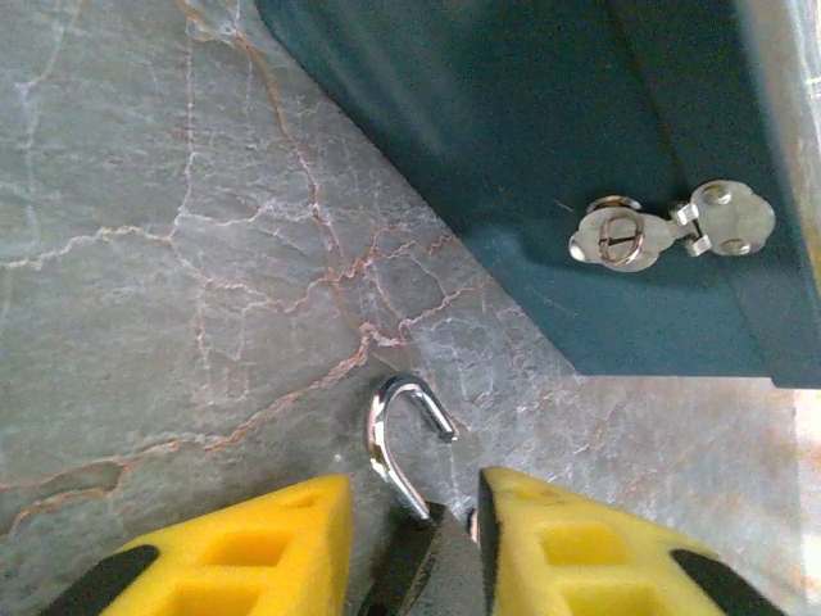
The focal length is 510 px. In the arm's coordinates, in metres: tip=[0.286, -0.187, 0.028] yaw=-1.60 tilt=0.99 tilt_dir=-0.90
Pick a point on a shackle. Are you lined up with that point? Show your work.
Shackle: at (379, 433)
Where the gripper would land if lowered straight down: (346, 482)
Error right in the image ≈ 0.007 m
Error up in the image ≈ 0.009 m
Image right, in the arm's axes = (cos(yaw), sin(yaw)) = (cos(-1.60), sin(-1.60)) = (-0.029, -1.000)
Image up, in the arm's axes = (-sin(yaw), cos(yaw)) = (1.000, -0.029)
Move = error right × image right + error up × image up = 0.007 × (-0.029, -1.000) + 0.009 × (1.000, -0.029) = (0.009, -0.007) m
New position = tip + move = (0.286, -0.187) + (0.009, -0.007) = (0.295, -0.194) m
Distance to move = √(0.009² + (-0.007)²) = 0.011 m
Lined up (within 0.02 m)? 0.011 < 0.02, so yes
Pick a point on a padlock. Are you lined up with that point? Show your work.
Padlock: at (417, 571)
Where the gripper would land if lowered straight down: (346, 482)
Error right in the image ≈ 0.011 m
Error up in the image ≈ -0.019 m
Image right, in the arm's axes = (cos(yaw), sin(yaw)) = (cos(-1.60), sin(-1.60)) = (-0.029, -1.000)
Image up, in the arm's axes = (-sin(yaw), cos(yaw)) = (1.000, -0.029)
Move = error right × image right + error up × image up = 0.011 × (-0.029, -1.000) + (-0.019) × (1.000, -0.029) = (-0.019, -0.010) m
New position = tip + move = (0.286, -0.187) + (-0.019, -0.010) = (0.267, -0.197) m
Distance to move = √((-0.019)² + (-0.010)²) = 0.021 m
Lined up (within 0.02 m)? 0.021 ≥ 0.02, so no
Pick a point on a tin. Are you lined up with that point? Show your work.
Tin: at (539, 154)
Where the gripper would land if lowered straight down: (346, 482)
Error right in the image ≈ 0.018 m
Error up in the image ≈ 0.066 m
Image right, in the arm's axes = (cos(yaw), sin(yaw)) = (cos(-1.60), sin(-1.60)) = (-0.029, -1.000)
Image up, in the arm's axes = (-sin(yaw), cos(yaw)) = (1.000, -0.029)
Move = error right × image right + error up × image up = 0.018 × (-0.029, -1.000) + 0.066 × (1.000, -0.029) = (0.065, -0.020) m
New position = tip + move = (0.286, -0.187) + (0.065, -0.020) = (0.351, -0.207) m
Distance to move = √(0.065² + (-0.020)²) = 0.068 m
Lined up (within 0.02 m)? 0.068 ≥ 0.02, so no
